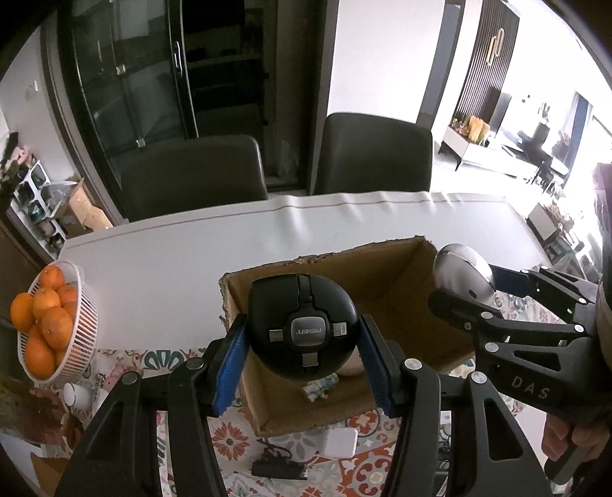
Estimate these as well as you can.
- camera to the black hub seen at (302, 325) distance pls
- approx. 10.0 centimeters
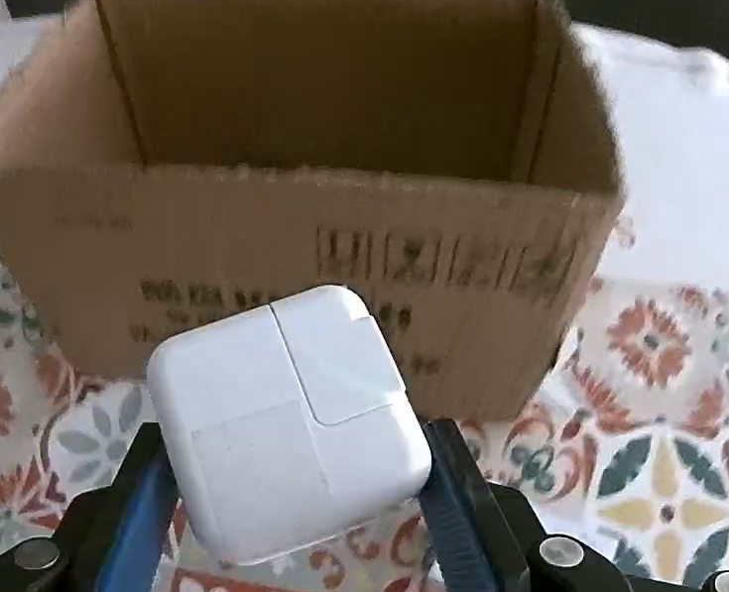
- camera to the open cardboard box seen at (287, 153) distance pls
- approx. 34.4 centimeters
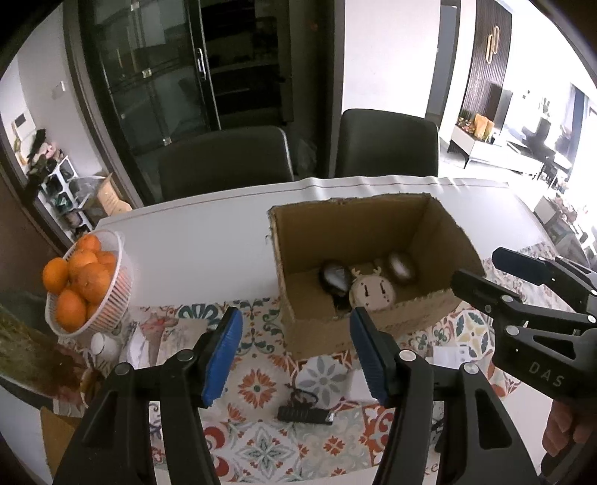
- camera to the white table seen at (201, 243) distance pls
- approx. 43.5 centimeters
